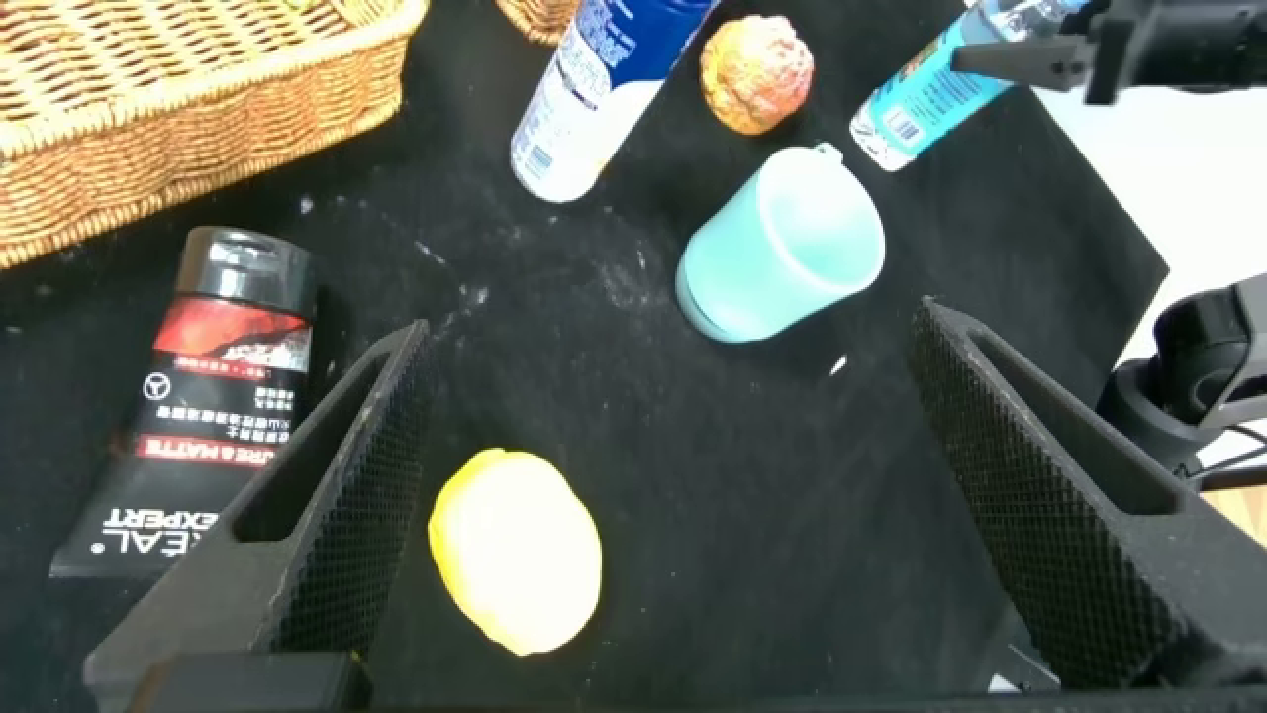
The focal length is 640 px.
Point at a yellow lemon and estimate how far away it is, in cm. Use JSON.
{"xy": [513, 549], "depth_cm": 23.6}
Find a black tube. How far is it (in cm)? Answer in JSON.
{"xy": [198, 397], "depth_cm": 22.4}
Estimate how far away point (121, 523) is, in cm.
21.8
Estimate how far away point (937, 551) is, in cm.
39.7
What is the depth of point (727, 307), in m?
0.346
